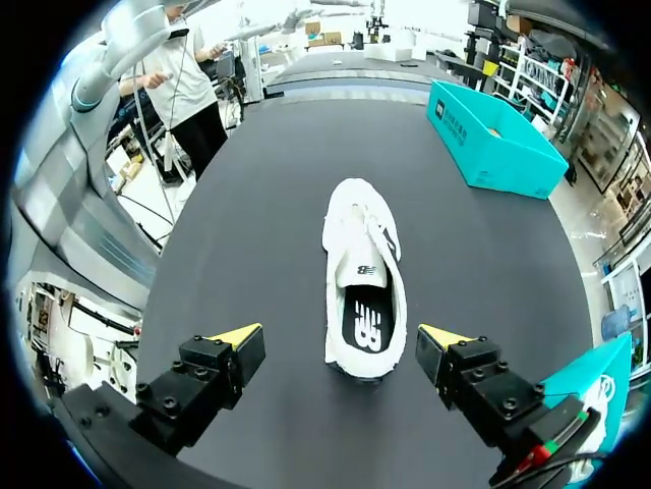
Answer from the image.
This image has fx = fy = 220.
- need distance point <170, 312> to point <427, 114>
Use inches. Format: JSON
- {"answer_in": 33.7}
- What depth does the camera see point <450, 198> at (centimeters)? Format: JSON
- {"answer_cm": 37.9}
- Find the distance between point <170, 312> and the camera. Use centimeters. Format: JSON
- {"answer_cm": 27.9}
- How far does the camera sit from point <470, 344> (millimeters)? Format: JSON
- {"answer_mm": 69}
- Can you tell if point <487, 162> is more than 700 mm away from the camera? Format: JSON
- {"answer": false}
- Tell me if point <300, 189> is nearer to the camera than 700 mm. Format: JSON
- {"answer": true}
